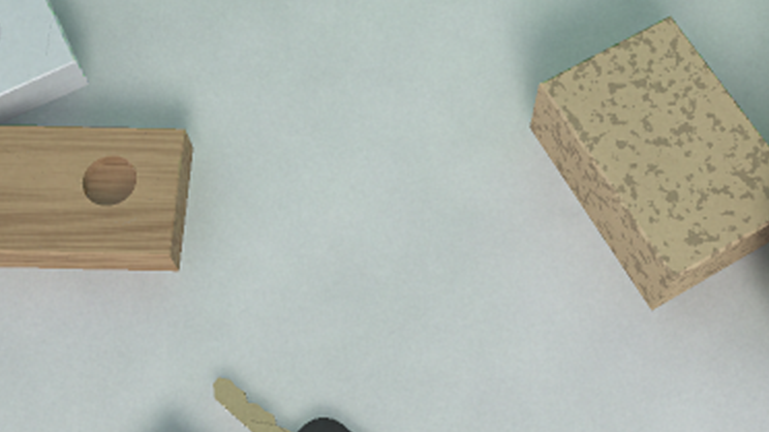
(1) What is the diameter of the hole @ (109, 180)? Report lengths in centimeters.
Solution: approximately 1.6 cm
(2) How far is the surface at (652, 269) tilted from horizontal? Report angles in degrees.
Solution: approximately 89 degrees
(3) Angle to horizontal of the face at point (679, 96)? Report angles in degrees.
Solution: approximately 0 degrees
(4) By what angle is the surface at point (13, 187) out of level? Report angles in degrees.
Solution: approximately 0 degrees
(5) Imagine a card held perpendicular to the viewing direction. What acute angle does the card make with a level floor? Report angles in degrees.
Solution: approximately 20 degrees
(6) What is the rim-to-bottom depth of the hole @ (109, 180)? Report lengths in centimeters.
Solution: approximately 0.5 cm
